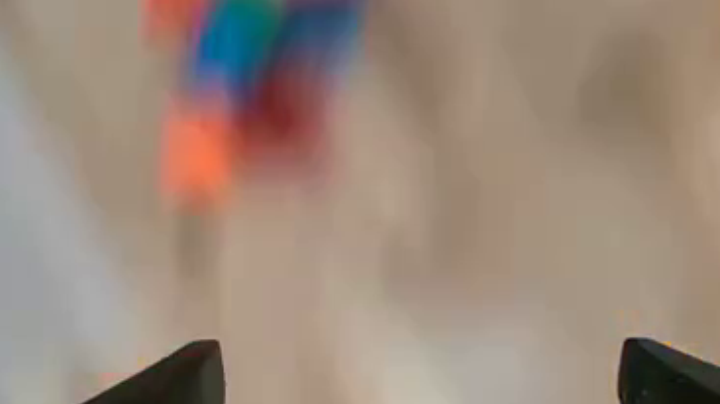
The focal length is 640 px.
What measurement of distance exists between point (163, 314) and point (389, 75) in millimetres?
165

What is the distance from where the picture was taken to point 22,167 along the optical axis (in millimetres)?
336

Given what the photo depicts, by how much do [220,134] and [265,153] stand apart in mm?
24

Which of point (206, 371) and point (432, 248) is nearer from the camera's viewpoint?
point (206, 371)

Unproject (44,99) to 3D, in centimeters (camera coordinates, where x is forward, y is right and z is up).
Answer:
(33.4, -16.3, 5.3)

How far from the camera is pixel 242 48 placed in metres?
0.317

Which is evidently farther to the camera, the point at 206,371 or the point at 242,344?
the point at 242,344

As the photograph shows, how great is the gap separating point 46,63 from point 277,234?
14.9 centimetres

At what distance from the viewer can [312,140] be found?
31.3 centimetres

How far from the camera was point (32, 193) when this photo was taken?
0.335 m

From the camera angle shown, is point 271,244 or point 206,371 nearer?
point 206,371

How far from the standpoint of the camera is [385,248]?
0.309 m

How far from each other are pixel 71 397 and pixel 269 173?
162 millimetres

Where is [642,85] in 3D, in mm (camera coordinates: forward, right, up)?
(292, 128, 52)

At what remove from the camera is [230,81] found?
31.8cm

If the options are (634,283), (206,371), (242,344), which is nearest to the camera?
(206,371)

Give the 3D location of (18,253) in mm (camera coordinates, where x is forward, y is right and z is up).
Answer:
(337, -181, -28)

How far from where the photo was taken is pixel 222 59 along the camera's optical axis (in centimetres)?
32.0

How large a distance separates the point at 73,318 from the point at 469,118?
22.8 cm

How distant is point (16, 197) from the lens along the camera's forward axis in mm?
337

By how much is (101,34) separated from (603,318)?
0.284m

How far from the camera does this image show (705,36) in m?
0.287

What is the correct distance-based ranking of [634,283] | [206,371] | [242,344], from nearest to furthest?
[206,371] < [634,283] < [242,344]
